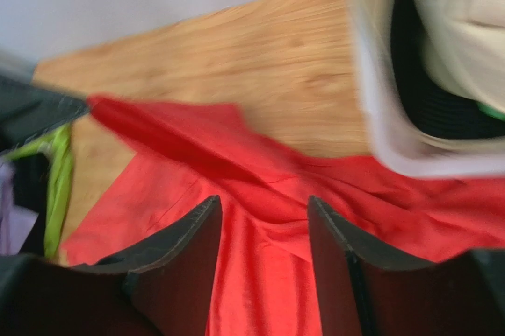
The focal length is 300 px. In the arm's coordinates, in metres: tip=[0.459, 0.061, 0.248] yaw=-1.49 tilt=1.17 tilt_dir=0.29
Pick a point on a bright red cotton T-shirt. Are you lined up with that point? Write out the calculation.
Bright red cotton T-shirt: at (203, 157)
Going straight down, the gripper lands at: (350, 223)
Gap right in the picture ≈ -0.140 m
Gap up in the picture ≈ 0.072 m
Picture right, in the arm's axes = (cos(yaw), sin(yaw)) = (cos(-1.49), sin(-1.49)) = (0.081, -0.997)
Picture up, in the arm's axes = (-sin(yaw), cos(yaw)) = (0.997, 0.081)
Move = gap right × picture right + gap up × picture up = -0.140 × (0.081, -0.997) + 0.072 × (0.997, 0.081) = (0.060, 0.145) m
Goal = tip + move = (0.459, 0.061) + (0.060, 0.145) = (0.519, 0.206) m
Distance to move = √(0.060² + 0.145²) = 0.157 m
Lined up (within 0.02 m)? 0.157 ≥ 0.02, so no
